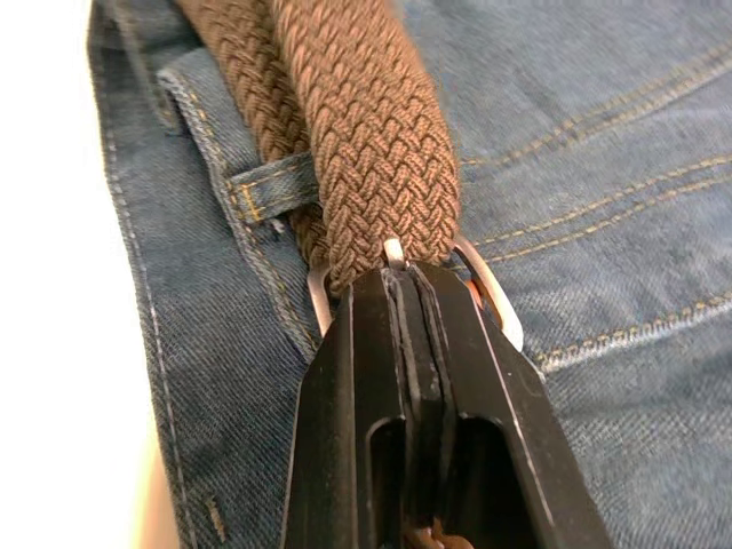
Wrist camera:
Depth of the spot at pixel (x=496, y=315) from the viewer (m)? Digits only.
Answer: 0.093
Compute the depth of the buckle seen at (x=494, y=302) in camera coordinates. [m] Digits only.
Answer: 0.093
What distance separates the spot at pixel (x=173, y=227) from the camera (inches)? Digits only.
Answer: 4.7
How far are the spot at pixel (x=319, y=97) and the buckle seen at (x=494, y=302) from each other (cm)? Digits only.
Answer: 5.7
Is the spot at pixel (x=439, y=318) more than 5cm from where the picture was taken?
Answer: yes
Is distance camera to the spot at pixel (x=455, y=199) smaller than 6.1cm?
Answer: no
